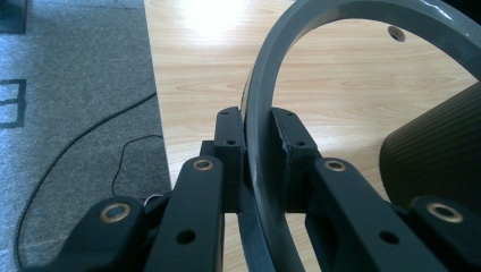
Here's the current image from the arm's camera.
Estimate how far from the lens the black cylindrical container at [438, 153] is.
31.1 cm
